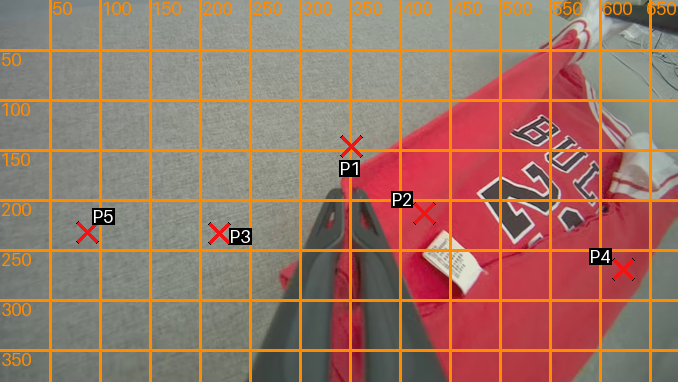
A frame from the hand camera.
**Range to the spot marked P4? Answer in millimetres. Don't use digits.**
one hundred eighty-six millimetres

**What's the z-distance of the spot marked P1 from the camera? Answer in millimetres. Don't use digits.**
one hundred eighty-six millimetres

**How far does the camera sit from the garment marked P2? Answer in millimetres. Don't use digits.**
one hundred forty-seven millimetres

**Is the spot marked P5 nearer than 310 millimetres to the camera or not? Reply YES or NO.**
YES

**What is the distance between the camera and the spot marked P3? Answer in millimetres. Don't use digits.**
one hundred forty millimetres

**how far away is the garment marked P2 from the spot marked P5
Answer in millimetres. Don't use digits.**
one hundred seventy-nine millimetres

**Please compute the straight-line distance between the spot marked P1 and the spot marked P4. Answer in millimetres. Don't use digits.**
two hundred twenty-nine millimetres

